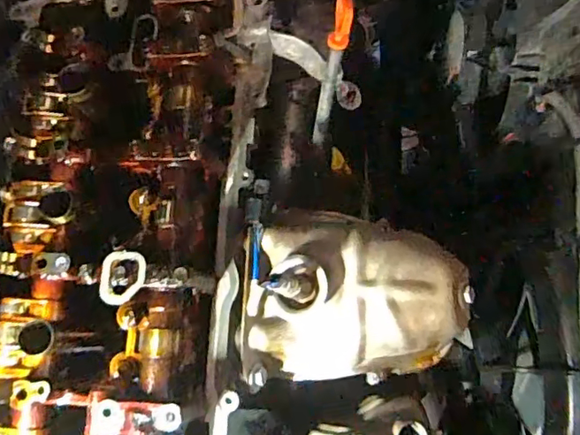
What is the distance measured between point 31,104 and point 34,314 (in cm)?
17.1

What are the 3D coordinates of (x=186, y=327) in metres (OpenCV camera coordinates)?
(-0.082, 0.087, 0.434)

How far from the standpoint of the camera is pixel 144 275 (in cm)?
38.8

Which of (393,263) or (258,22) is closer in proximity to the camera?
(393,263)

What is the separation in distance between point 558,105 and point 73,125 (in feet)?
1.31

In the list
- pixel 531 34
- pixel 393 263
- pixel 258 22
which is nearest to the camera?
pixel 393 263

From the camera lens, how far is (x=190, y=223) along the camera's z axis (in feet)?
1.43

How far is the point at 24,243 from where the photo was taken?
0.43 m

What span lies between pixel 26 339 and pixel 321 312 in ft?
0.68

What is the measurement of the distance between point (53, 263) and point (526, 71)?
17.42 inches

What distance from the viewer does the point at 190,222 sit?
1.426ft

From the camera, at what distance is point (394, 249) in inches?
16.30

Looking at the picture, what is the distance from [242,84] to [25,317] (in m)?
0.25

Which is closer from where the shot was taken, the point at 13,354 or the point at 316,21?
the point at 13,354

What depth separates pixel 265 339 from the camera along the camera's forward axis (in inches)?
16.65

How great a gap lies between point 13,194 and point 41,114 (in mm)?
68

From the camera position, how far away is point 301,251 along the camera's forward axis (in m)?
0.44

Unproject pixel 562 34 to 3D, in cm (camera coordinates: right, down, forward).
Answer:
(24.1, -16.2, 47.9)

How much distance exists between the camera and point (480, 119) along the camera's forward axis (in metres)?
0.63

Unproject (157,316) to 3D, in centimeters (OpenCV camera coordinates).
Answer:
(-9.4, 7.1, 39.4)

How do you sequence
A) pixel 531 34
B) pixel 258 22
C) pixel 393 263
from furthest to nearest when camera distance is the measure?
1. pixel 531 34
2. pixel 258 22
3. pixel 393 263

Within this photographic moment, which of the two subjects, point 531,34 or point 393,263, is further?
point 531,34

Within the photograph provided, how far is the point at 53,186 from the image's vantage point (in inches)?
17.41
